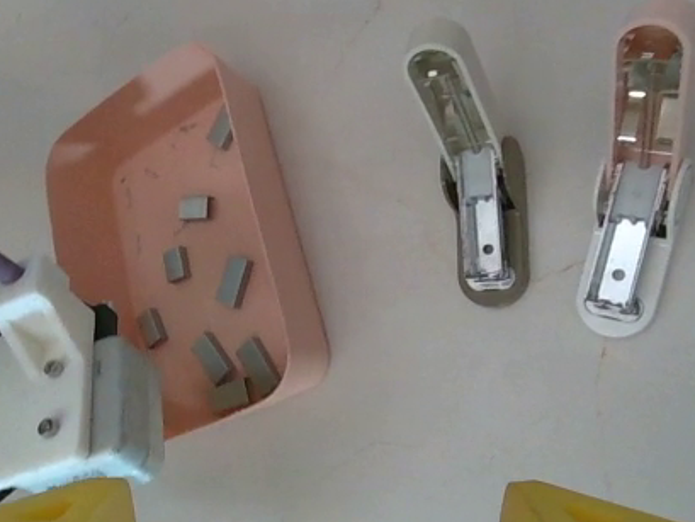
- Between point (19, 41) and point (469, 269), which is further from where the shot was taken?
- point (19, 41)
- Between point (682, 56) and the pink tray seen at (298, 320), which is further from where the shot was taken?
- the pink tray seen at (298, 320)
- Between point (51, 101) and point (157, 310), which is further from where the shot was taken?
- point (51, 101)
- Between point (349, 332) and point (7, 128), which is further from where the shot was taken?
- point (7, 128)
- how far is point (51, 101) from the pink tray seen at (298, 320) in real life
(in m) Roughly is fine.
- 0.27 m
